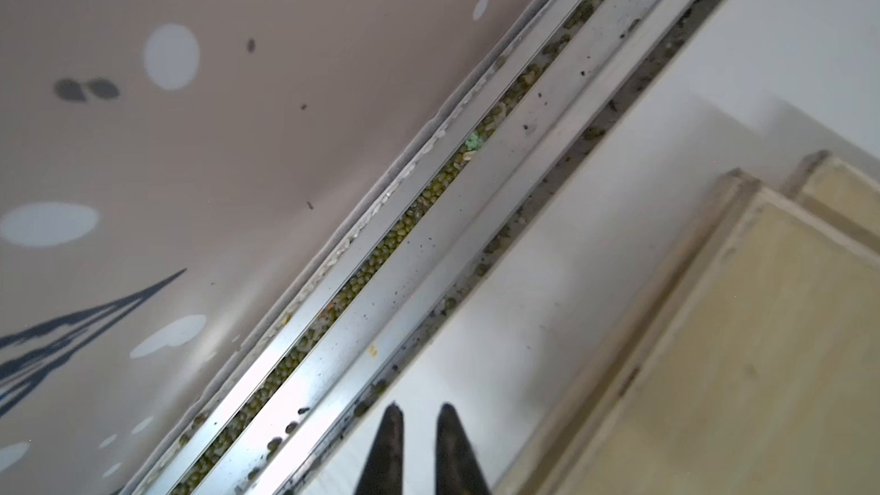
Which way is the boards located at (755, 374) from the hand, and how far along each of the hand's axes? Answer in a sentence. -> It's 9 cm right, 1 cm up and 1 cm forward.
